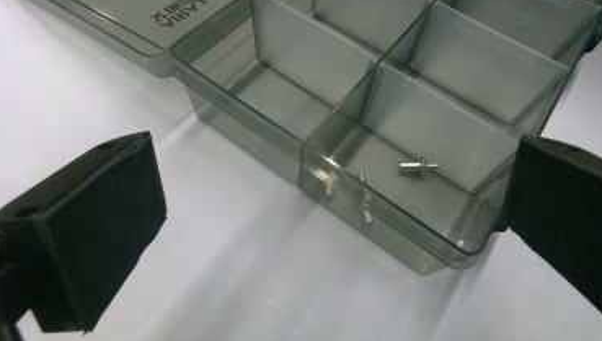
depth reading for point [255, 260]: 139mm.
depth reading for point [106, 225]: 69mm.
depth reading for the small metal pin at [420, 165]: 159mm.
